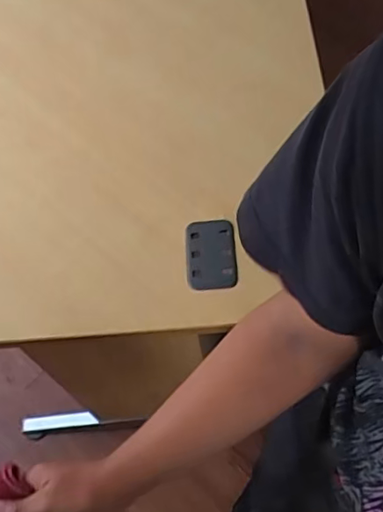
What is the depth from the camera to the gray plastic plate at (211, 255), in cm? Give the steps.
Edge pixels: (211, 220), (211, 290)
Real size across the line of sight ≈ 9.9 cm
Size in pixels = 290 - 220 = 70 px
Focal length ≈ 560 px
Distance from the camera = focal length · real size / size in pixels = 560 · 9.9 / 70 = 79.2 cm
